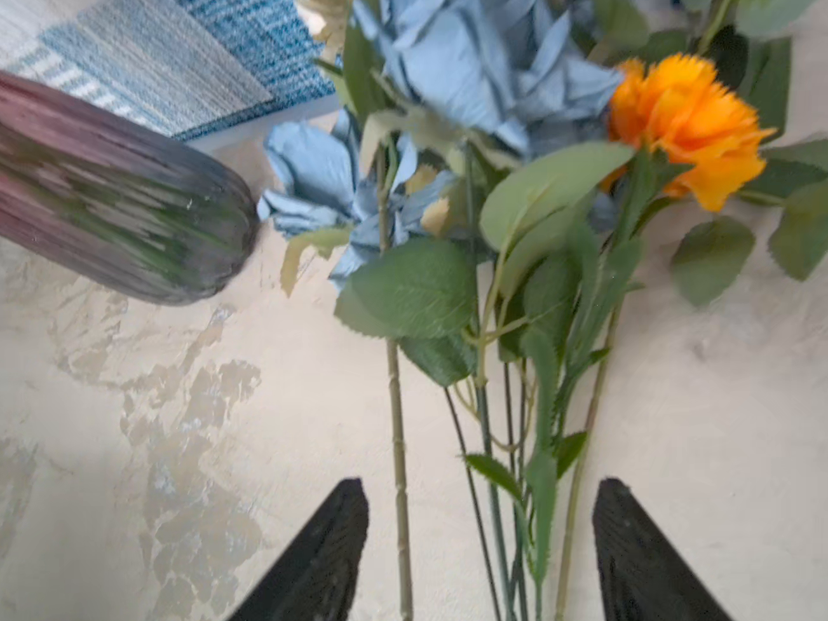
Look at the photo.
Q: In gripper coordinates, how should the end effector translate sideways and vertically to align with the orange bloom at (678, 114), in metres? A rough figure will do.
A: 0.07 m right / 0.06 m up.
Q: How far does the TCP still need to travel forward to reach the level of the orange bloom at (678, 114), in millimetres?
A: Roughly 96 mm.
